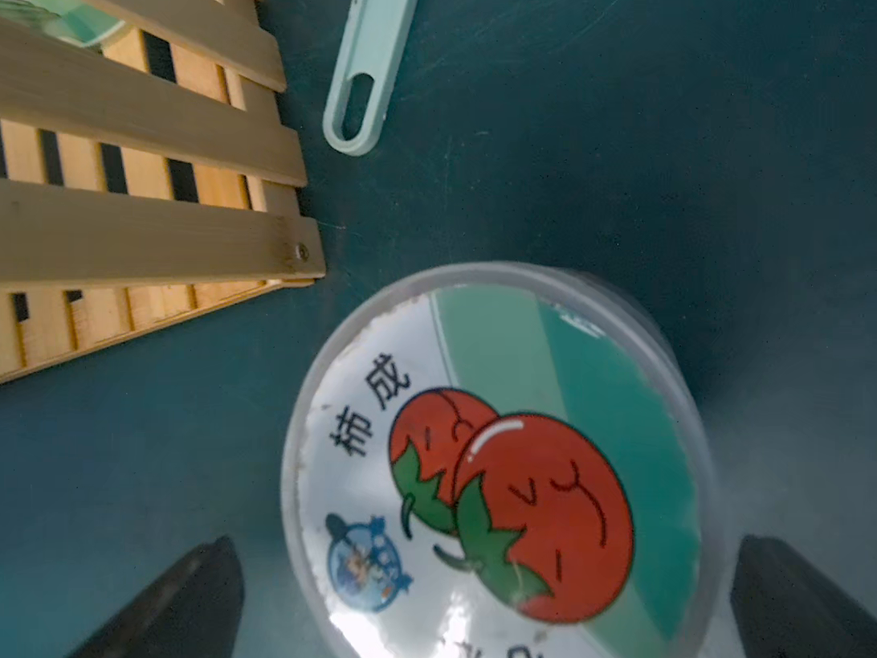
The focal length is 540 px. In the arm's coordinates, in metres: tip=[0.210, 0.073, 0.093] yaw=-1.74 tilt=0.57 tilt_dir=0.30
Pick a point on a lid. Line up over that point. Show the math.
Lid: at (498, 493)
Where the gripper would land: (488, 572)
Error right in the picture ≈ 0.002 m
Error up in the picture ≈ 0.013 m
Picture right, in the arm's axes = (cos(yaw), sin(yaw)) = (cos(-1.74), sin(-1.74)) = (-0.168, -0.986)
Picture up, in the arm's axes = (-sin(yaw), cos(yaw)) = (0.986, -0.168)
Move = error right * picture right + error up * picture up = 0.002 * (-0.168, -0.986) + 0.013 * (0.986, -0.168) = (0.012, -0.004) m
Target = tip + move = (0.210, 0.073) + (0.012, -0.004) = (0.222, 0.069) m
Distance to move = sqrt(0.012^2 + (-0.004)^2) = 0.013 m
Lined up before the move (within 0.02 m)? 0.013 < 0.02, so yes
